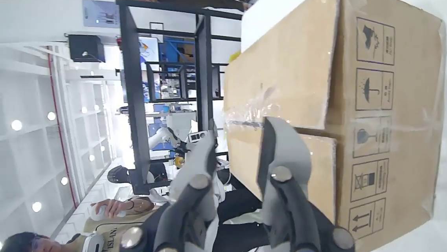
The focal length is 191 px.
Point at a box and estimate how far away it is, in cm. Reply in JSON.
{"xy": [377, 106], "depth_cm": 16.6}
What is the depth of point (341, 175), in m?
0.16
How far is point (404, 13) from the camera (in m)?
0.17
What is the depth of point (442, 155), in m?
0.21
